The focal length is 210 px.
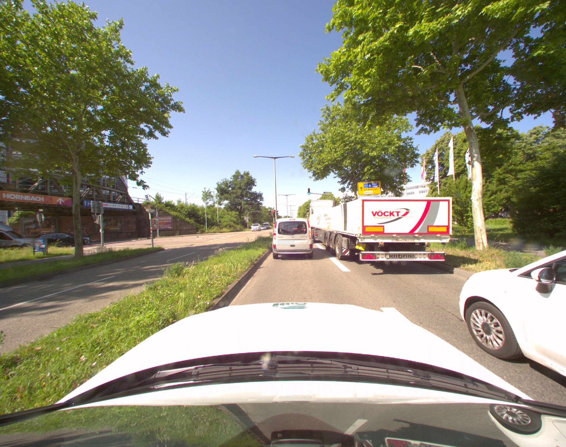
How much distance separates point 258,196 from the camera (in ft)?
256

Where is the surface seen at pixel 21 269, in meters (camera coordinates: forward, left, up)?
(9.24, 11.57, -2.02)

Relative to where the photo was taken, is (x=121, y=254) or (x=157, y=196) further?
(x=157, y=196)

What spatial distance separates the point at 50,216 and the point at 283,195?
158ft

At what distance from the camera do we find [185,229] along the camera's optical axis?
44955mm

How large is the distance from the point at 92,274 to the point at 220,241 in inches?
569

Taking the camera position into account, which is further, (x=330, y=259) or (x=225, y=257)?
(x=330, y=259)

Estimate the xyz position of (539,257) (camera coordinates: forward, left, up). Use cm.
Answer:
(203, -242, -33)

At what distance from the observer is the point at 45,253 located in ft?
47.2

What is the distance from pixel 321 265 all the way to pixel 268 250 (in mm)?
4032

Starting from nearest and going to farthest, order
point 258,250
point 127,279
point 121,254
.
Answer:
point 127,279 < point 258,250 < point 121,254

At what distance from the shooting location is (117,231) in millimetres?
38597

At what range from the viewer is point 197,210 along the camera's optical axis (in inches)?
2086

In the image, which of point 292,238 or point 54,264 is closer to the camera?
point 292,238

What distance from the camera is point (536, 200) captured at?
1192 cm

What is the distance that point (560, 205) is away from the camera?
998 centimetres

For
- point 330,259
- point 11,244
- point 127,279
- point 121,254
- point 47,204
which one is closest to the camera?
point 127,279

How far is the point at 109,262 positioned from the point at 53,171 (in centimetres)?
652

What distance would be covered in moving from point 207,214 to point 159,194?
1153 cm

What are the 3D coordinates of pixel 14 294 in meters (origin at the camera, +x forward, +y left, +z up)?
(5.81, 7.47, -1.96)

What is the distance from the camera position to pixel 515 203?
1270 cm

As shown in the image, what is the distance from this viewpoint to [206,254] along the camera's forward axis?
1195 cm

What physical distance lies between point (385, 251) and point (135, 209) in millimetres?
45886
